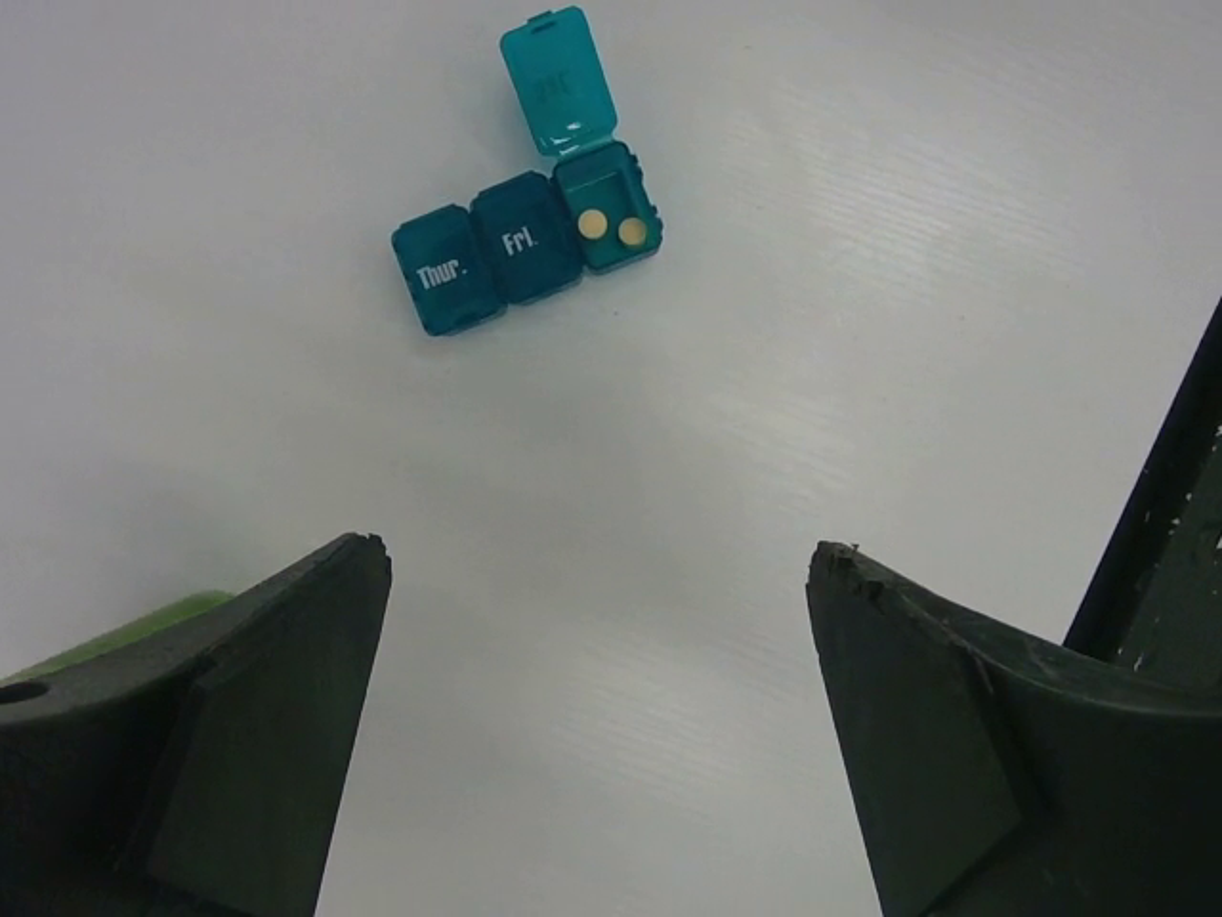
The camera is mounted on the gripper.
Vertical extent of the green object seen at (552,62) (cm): 3.7
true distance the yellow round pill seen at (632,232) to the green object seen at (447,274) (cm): 6.4
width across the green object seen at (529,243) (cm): 3.1
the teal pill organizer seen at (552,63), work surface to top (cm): 3.7
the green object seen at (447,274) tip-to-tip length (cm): 4.0
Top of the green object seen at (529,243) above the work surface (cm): 2.2
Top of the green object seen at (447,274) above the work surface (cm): 2.2
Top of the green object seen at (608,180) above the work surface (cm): 2.0
